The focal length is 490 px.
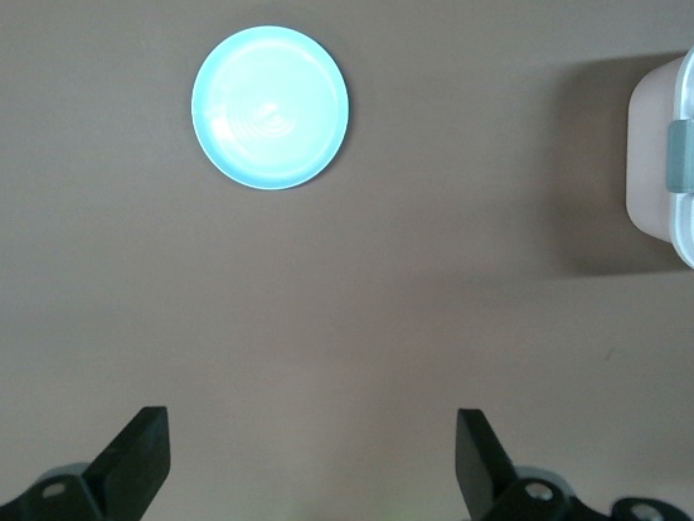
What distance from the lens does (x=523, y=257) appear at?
612 millimetres

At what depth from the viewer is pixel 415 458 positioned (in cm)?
67.3

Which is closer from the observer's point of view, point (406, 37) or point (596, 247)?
point (406, 37)

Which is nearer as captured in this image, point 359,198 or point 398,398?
point 359,198

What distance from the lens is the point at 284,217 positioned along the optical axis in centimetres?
61.1

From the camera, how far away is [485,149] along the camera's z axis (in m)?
0.586

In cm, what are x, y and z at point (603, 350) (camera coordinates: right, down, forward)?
(33.3, 11.6, 63.3)

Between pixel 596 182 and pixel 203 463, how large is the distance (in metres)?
0.639

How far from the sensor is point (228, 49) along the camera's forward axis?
560 mm

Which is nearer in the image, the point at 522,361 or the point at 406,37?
the point at 406,37

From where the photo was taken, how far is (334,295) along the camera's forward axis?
0.630 meters

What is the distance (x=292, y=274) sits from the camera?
24.63 inches

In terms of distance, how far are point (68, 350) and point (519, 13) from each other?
0.712 meters

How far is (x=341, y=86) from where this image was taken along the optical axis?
0.562m

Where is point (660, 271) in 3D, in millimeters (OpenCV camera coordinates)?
(393, 14, 610)

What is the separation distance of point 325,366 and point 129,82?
43.2 cm

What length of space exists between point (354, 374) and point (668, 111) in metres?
0.457

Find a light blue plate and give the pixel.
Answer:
(270, 107)
